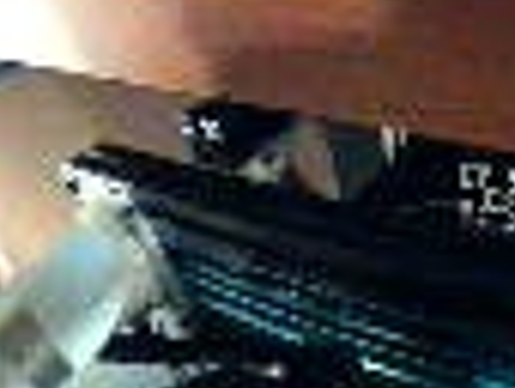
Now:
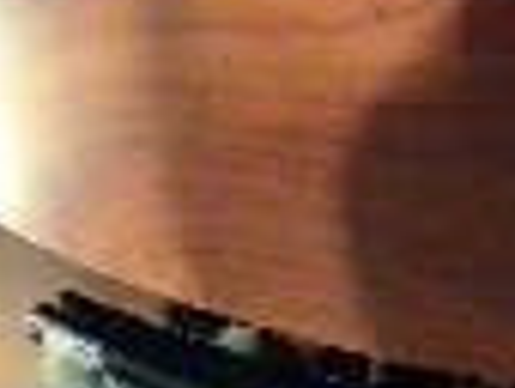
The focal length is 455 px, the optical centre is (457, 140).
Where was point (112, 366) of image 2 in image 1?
[142, 204]
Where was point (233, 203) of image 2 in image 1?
out of view
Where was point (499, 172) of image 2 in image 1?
out of view
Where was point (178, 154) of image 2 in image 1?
out of view
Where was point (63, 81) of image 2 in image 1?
out of view
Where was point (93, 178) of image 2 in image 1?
out of view
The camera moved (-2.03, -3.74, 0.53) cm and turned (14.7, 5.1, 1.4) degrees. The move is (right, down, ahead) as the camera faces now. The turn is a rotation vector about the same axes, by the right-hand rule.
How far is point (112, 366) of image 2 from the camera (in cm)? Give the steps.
Same point in image 1: (142, 204)
Lens distortion: too large to triangulate
Estimated depth ≈ 27.2 cm
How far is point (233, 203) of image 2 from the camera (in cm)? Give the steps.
Same point in image 1: out of view, so can't triangulate
Estimated depth ≈ 13.3 cm
